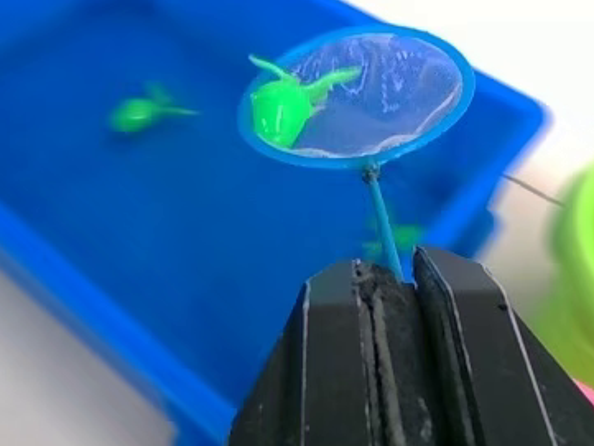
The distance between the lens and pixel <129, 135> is 34.9 cm.
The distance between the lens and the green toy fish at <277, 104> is 21.7 cm.
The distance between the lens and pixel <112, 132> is 35.1 cm.
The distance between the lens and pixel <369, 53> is 22.9 cm.
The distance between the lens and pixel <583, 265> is 21.4 cm.
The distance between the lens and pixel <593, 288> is 20.9 cm.
